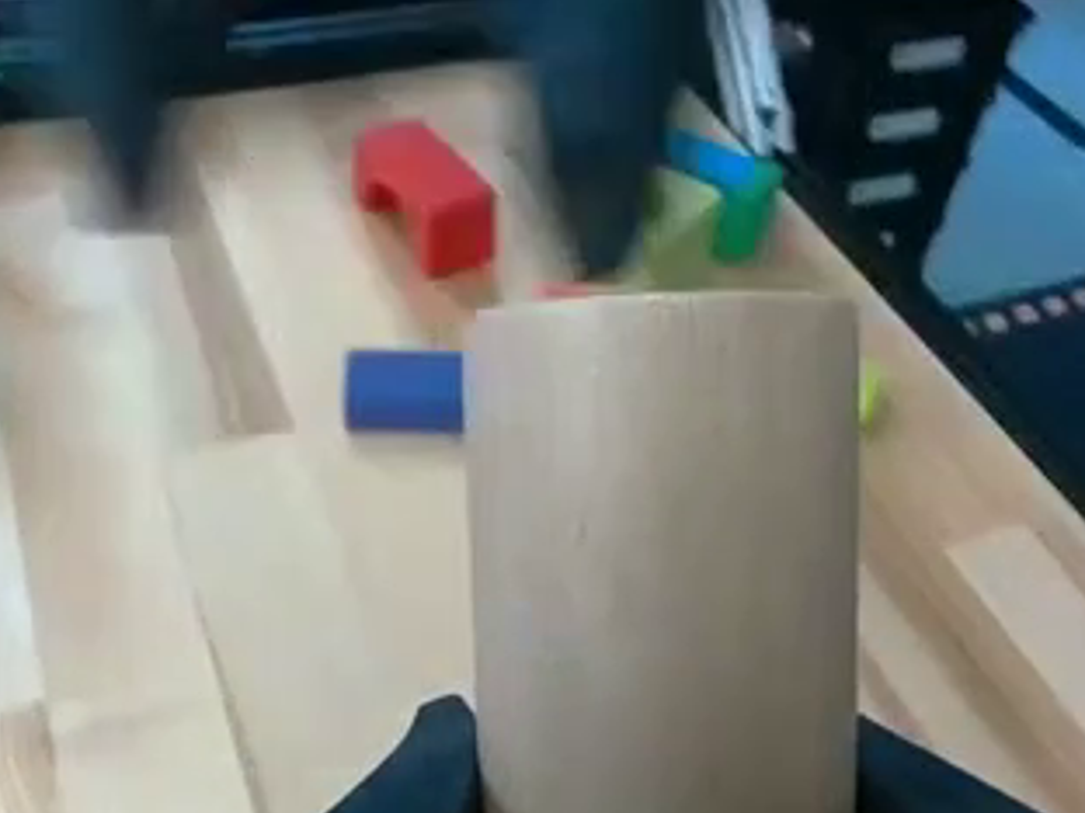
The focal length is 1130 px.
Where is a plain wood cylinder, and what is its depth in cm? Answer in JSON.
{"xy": [658, 401], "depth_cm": 7.5}
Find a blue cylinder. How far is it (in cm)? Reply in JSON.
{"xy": [405, 383], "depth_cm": 36.2}
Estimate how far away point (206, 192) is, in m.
0.451
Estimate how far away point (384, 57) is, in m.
0.518
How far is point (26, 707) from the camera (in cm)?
29.7
